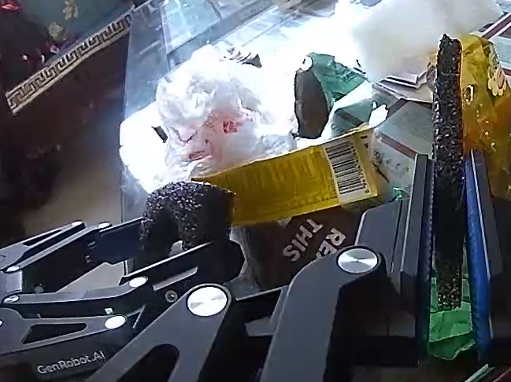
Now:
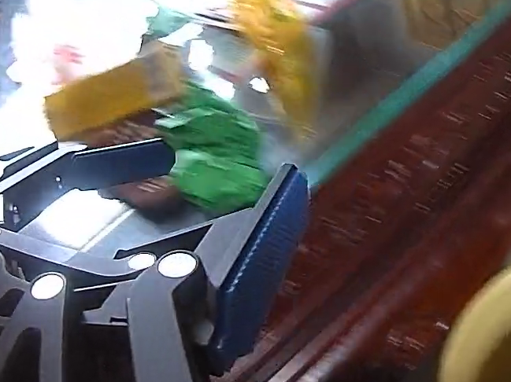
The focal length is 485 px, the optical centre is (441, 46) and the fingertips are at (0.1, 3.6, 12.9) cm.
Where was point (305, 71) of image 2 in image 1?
[508, 149]
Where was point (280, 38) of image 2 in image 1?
[494, 122]
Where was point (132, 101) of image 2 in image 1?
[318, 198]
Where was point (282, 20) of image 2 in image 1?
[494, 100]
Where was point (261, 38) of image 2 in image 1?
[475, 126]
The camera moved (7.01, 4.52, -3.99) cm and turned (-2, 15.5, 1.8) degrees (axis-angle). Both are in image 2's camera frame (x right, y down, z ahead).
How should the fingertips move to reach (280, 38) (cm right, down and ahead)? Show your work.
Match in image 1: (494, 122)
Lens distortion: too large to triangulate
Depth by eye ~ 35.3 cm
Right of the camera ~ -12.2 cm
Down from the camera ~ -0.6 cm
From the fingertips = (right, down, depth) - fingertips = (-12.2, -0.6, 35.3) - (0.1, 3.6, 12.9) = (-12.3, -4.2, 22.4) cm
Between the fingers? no
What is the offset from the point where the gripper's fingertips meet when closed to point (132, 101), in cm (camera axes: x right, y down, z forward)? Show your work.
Match in image 1: (318, 198)
Lens distortion: large, but it has little effect on this depth
With the camera's turn undone = (318, 198) rotated by (2, -15.5, -1.8) degrees = (172, 202)
Shift in y = 202 - 101 = 101 px
Pixels from centre = 202 - 46 = 156 px
Depth = (focal length * move down - pixels from centre * move ahead) / shift = (485 * 4.52 - 156 * (-3.99)) / 101 = (2192.2 - (-622.44)) / 101 = 2814.64 / 101 = 27.9 cm
Right of the camera ~ -21.0 cm
Down from the camera ~ 3.7 cm
From the fingertips = (right, down, depth) - fingertips = (-21.0, 3.7, 27.9) - (0.1, 3.6, 12.9) = (-21.1, 0.1, 15.0) cm
Between the fingers? no
